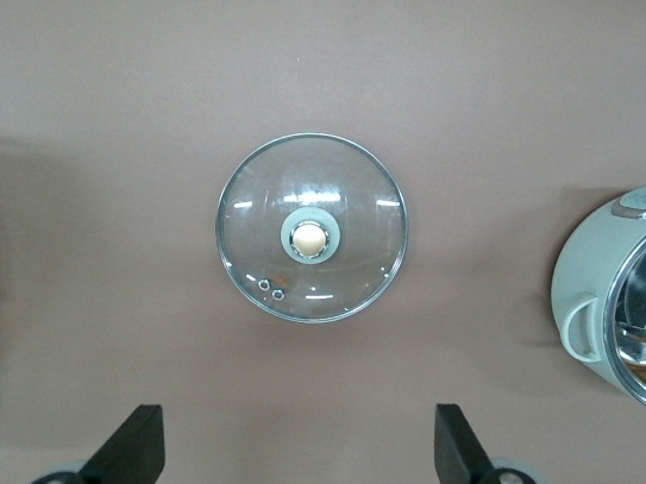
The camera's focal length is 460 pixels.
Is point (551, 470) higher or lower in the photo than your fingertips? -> lower
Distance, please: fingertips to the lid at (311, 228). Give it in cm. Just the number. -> 36.9
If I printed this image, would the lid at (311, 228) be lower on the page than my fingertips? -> no
